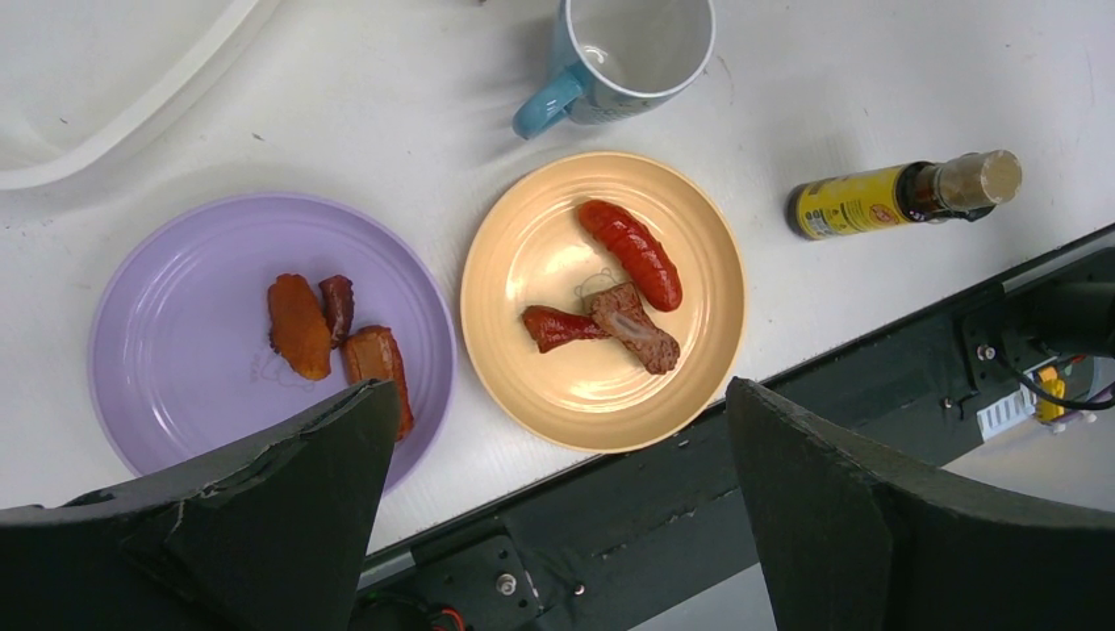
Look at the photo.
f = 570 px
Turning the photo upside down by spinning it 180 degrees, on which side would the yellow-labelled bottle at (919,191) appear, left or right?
Left.
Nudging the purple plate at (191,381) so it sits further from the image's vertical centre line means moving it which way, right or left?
Left.
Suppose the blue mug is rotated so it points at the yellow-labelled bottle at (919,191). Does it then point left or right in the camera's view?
Right.
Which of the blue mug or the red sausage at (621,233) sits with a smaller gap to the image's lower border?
The red sausage.
